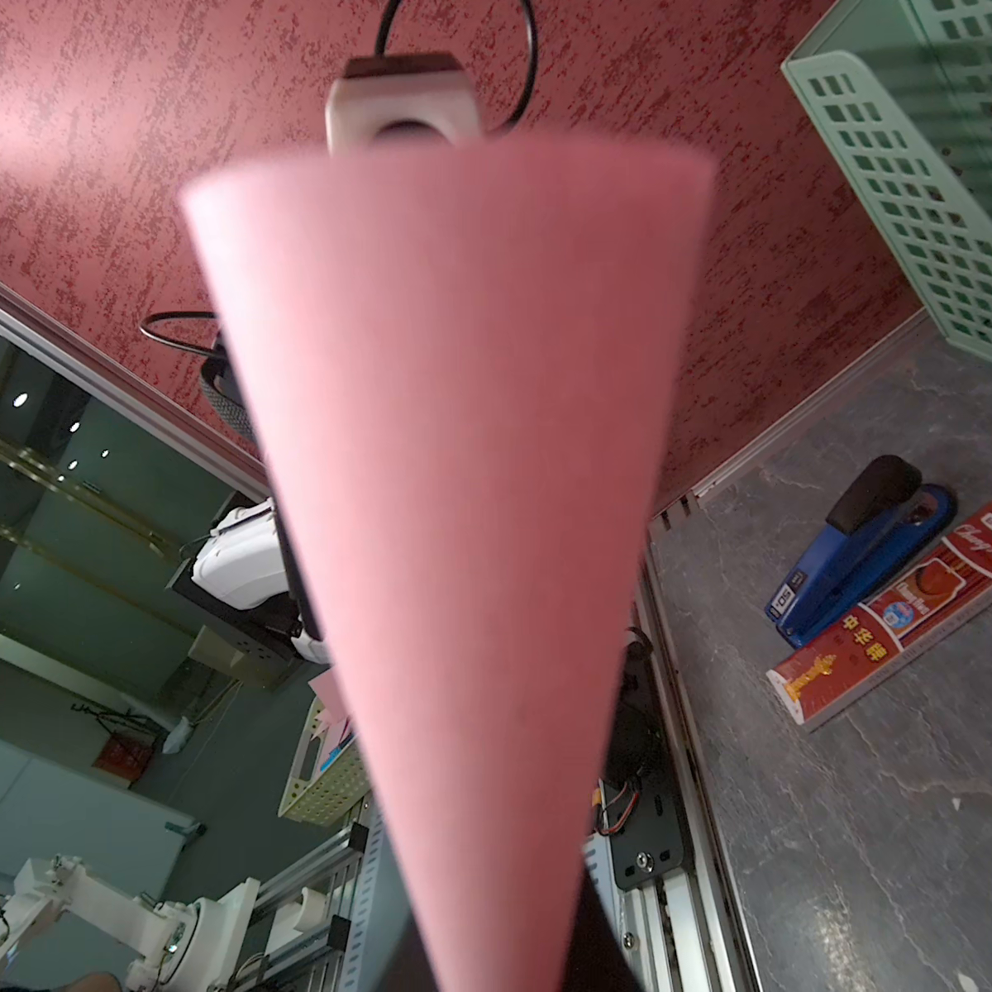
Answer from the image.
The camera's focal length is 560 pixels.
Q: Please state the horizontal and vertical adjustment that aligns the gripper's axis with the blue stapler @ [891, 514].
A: right: 28.9 cm; down: 11.4 cm
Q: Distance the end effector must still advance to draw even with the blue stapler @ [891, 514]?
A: 30.0 cm
